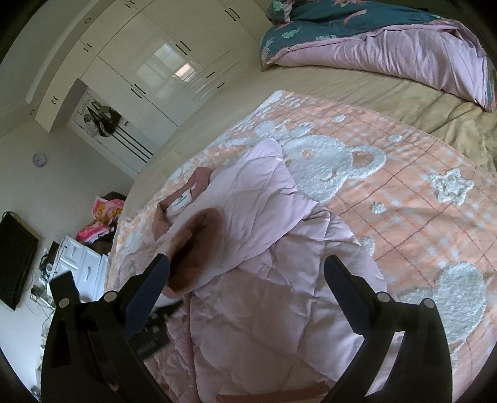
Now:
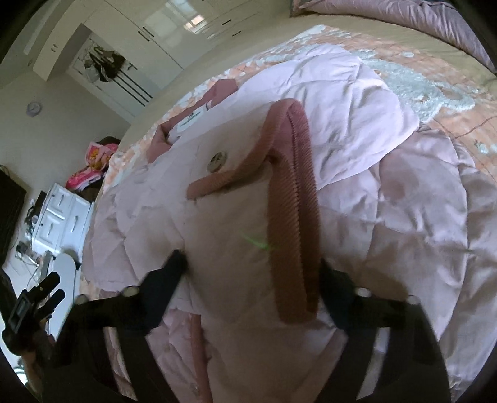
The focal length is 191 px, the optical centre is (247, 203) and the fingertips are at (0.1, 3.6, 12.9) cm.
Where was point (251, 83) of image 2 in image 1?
[213, 184]
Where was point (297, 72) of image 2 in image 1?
[235, 181]
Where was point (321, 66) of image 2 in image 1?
[249, 176]
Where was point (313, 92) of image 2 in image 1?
[239, 202]
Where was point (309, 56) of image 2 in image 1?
[247, 160]
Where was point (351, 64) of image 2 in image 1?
[268, 170]
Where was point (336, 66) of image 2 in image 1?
[258, 175]
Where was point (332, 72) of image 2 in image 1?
[253, 182]
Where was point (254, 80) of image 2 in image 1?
[213, 184]
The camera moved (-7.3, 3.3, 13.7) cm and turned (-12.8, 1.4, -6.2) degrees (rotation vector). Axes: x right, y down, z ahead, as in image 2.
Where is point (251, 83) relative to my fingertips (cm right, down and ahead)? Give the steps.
In image 1: (213, 184)
Lens distortion: too large to triangulate
Estimated depth: about 20.3 cm
Right of the camera: about 0.5 cm
Down from the camera: about -15.0 cm
From the fingertips = (right, down, depth) - fingertips = (0.5, -15.0, 20.3) - (0.1, 3.6, 12.9) = (0.4, -18.6, 7.4) cm
Would the fingertips close on that exact spot? no
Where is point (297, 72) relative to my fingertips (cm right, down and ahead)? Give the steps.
In image 1: (235, 181)
Lens distortion: too large to triangulate
Estimated depth: about 16.5 cm
Right of the camera: about 5.4 cm
Down from the camera: about -14.1 cm
From the fingertips = (right, down, depth) - fingertips = (5.4, -14.1, 16.5) - (0.1, 3.6, 12.9) = (5.3, -17.7, 3.6) cm
Would the fingertips close on that exact spot? no
